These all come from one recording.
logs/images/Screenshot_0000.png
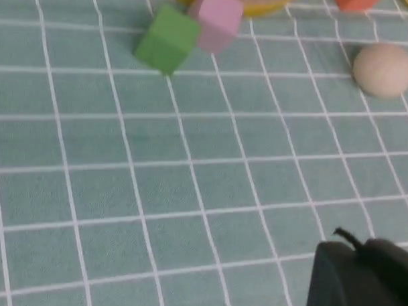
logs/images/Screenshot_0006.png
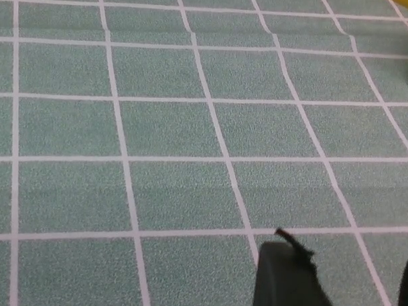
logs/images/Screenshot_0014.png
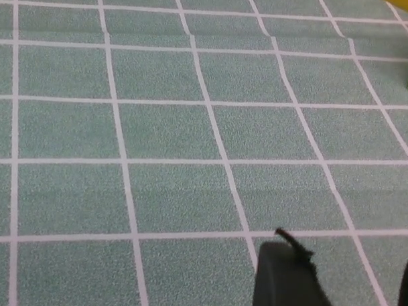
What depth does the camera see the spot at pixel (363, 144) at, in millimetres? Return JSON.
{"value_mm": 309}
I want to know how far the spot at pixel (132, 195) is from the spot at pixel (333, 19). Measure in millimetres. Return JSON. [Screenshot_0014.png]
{"value_mm": 193}
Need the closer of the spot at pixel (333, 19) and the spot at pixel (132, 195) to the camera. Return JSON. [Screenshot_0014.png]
{"value": "spot at pixel (132, 195)"}
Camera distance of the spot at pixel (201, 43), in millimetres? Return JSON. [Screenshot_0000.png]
{"value_mm": 485}
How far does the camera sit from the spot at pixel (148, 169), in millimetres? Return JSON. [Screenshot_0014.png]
{"value_mm": 264}
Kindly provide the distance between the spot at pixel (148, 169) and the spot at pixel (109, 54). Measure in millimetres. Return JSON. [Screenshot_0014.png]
{"value_mm": 76}
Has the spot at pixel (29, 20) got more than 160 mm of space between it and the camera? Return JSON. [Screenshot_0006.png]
{"value": true}
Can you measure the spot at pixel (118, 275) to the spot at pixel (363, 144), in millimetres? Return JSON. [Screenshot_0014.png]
{"value_mm": 146}
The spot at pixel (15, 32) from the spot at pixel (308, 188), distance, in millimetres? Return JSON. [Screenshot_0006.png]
{"value_mm": 162}
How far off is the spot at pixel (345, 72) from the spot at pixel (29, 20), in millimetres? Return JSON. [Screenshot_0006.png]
{"value_mm": 172}
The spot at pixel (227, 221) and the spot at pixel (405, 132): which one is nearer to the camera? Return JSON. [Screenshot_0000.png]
{"value": "spot at pixel (227, 221)"}
